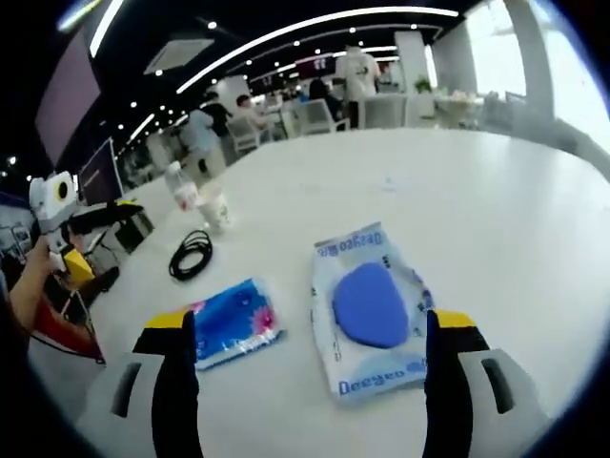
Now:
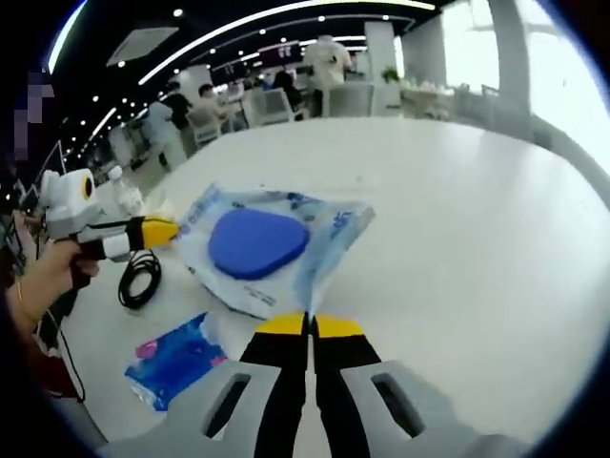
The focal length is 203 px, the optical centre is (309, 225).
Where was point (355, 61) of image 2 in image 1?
[388, 72]
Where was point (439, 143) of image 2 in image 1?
[463, 150]
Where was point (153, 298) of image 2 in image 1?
[203, 271]
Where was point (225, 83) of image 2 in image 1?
[263, 94]
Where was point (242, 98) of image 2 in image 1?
[281, 109]
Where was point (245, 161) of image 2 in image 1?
[288, 167]
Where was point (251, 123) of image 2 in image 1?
[290, 133]
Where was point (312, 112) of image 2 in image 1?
[350, 122]
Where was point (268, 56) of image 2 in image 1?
[304, 68]
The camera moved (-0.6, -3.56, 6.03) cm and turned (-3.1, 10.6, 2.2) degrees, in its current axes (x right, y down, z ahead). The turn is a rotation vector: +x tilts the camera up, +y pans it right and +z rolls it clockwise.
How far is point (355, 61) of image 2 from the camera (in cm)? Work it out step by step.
Match in image 1: (388, 72)
Lens distortion: too large to triangulate
Estimated depth ≈ 407.2 cm
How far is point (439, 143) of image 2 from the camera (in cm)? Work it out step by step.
Match in image 1: (463, 150)
Lens distortion: too large to triangulate
Estimated depth ≈ 48.2 cm
